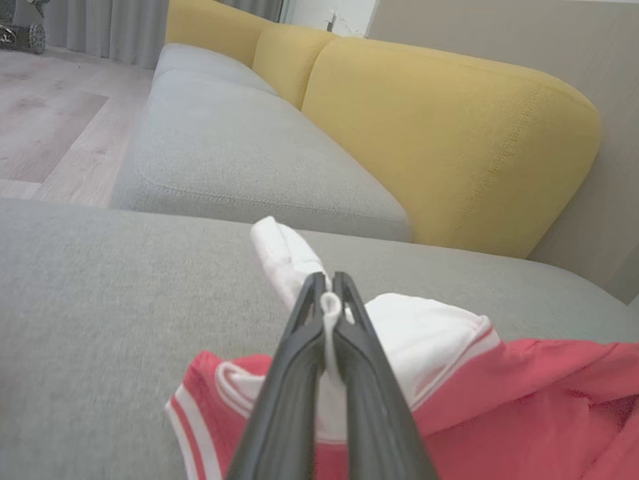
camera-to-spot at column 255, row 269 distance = 29.8 cm
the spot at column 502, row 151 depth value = 60.9 cm
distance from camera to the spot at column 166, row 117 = 71.8 cm
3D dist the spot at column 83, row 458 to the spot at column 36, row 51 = 328.0 cm
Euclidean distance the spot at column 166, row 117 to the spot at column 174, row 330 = 64.5 cm
